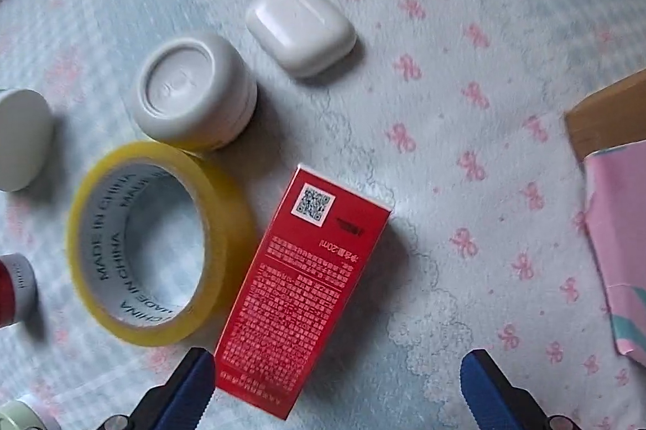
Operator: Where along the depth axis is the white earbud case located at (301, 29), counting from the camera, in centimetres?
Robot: about 13.9 centimetres
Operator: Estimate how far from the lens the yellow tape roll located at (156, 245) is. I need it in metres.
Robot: about 0.173 metres
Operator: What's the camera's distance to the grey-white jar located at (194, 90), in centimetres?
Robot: about 11.9 centimetres
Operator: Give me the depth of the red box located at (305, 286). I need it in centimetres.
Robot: about 13.3 centimetres
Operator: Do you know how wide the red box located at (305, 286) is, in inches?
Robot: about 1.6 inches
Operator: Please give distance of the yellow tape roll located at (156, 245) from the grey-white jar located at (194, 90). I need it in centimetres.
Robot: about 9.2 centimetres
